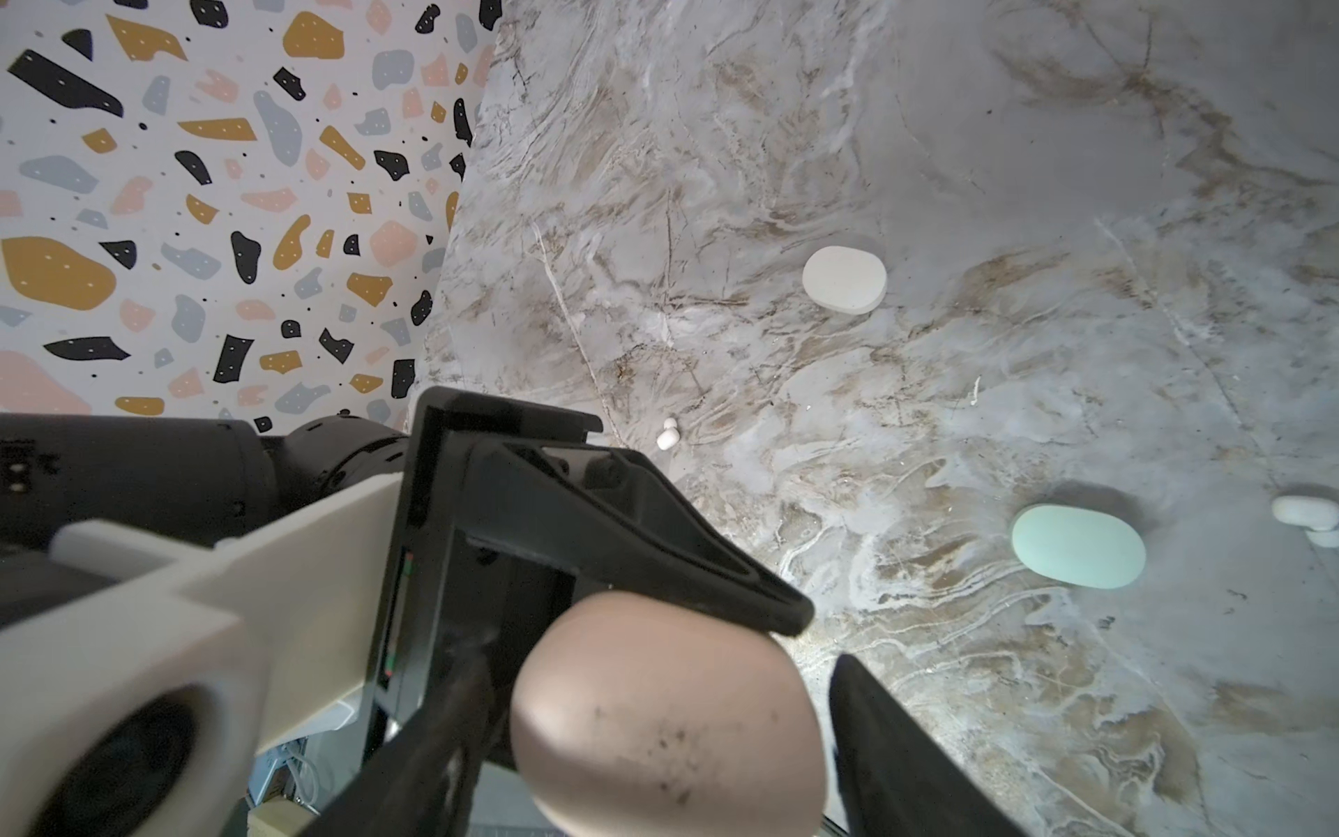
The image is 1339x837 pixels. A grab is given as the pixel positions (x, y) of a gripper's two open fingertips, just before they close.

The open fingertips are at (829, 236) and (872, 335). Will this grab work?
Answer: Yes

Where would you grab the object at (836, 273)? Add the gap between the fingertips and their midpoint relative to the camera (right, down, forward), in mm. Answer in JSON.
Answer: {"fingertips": [[832, 327], [861, 243]], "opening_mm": 63, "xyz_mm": [143, -92, 360]}

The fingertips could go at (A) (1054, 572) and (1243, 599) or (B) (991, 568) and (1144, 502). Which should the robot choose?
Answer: B

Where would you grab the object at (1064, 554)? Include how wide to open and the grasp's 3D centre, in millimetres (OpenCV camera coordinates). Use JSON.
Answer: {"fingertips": [[1067, 594], [1068, 485]], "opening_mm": 61, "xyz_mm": [248, 71, 284]}

